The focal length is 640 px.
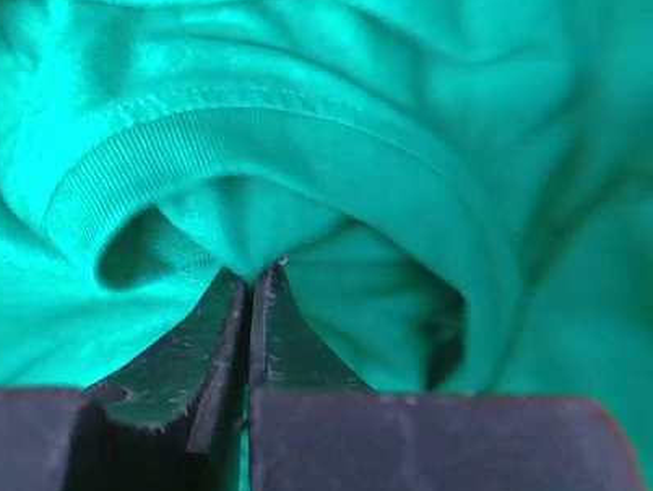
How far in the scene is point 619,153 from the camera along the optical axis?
152 millimetres

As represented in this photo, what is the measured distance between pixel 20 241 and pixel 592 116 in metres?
0.136

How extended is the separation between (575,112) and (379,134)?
48 mm

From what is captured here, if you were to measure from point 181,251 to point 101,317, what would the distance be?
0.082ft

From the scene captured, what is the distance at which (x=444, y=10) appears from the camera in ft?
0.465

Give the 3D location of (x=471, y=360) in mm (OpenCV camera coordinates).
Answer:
(32, 25, 147)

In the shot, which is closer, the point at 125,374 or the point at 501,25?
the point at 125,374

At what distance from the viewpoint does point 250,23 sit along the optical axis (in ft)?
0.453

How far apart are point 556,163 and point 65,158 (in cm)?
11.1

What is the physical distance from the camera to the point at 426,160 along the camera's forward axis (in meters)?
0.142

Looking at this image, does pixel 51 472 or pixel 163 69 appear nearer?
pixel 51 472

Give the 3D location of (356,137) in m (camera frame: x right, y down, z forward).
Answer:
(0.006, -0.024, 0.138)

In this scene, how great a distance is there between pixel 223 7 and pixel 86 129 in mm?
40

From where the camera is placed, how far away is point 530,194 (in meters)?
0.153

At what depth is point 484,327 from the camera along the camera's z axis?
147mm

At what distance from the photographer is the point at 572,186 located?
0.504 ft

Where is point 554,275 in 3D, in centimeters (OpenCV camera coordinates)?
(5.3, 0.7, 15.4)

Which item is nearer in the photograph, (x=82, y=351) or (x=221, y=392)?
(x=221, y=392)

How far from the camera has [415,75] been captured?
14.4 centimetres

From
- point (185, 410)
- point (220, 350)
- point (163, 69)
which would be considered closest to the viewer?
point (185, 410)

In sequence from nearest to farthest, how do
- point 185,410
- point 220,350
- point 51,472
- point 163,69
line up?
point 51,472, point 185,410, point 220,350, point 163,69

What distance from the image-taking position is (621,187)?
0.153 metres

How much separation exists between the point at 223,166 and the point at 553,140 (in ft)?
0.254
